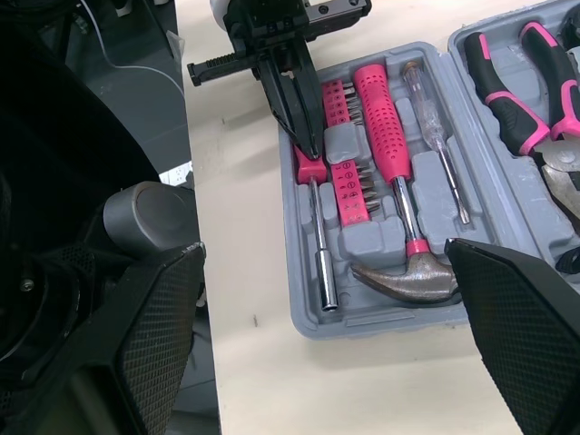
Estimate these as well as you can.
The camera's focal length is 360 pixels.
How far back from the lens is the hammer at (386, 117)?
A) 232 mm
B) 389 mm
A
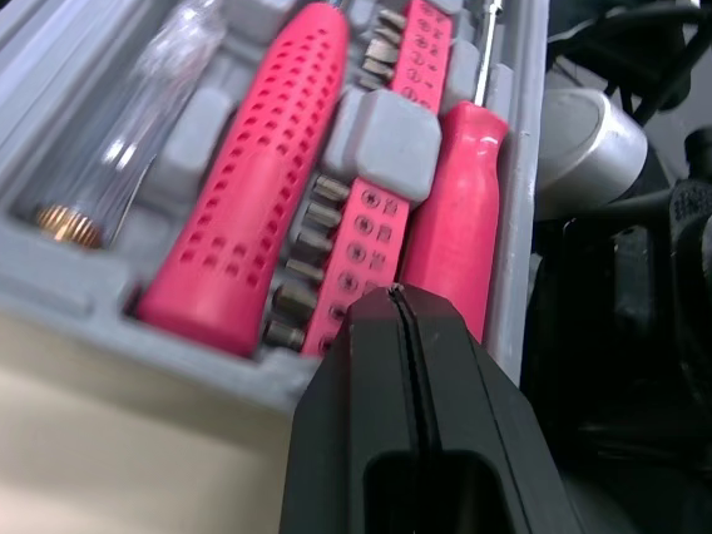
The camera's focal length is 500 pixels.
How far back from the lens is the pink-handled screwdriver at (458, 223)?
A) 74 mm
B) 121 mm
B
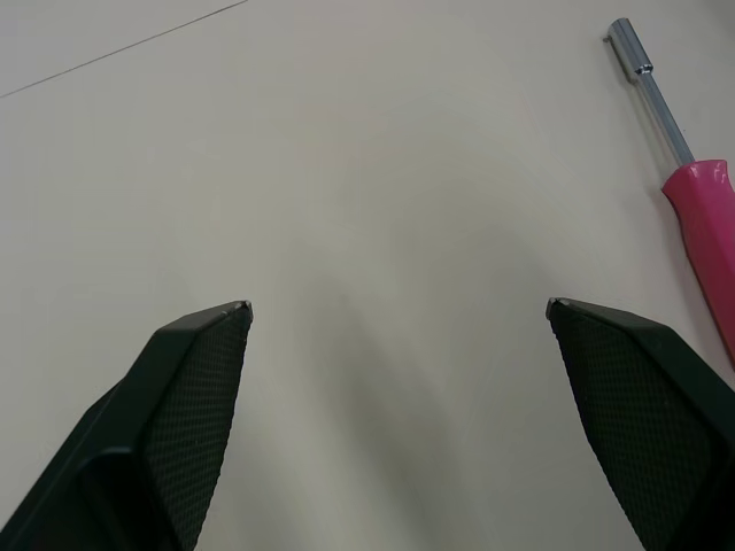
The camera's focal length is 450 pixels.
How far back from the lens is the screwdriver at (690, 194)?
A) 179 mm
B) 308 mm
A
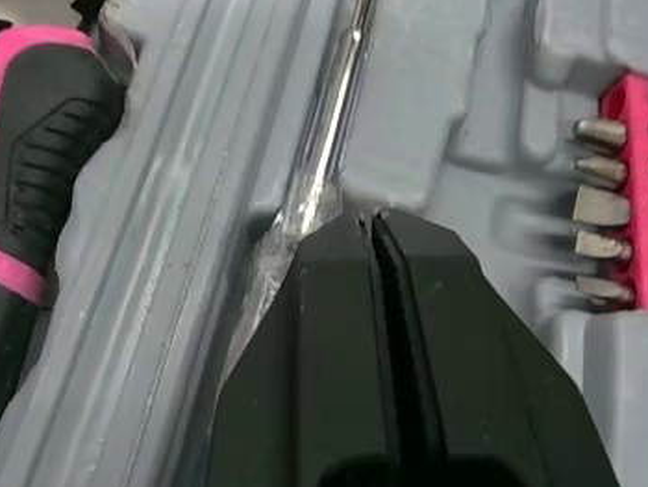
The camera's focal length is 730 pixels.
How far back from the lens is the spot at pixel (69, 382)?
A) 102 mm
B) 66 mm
A
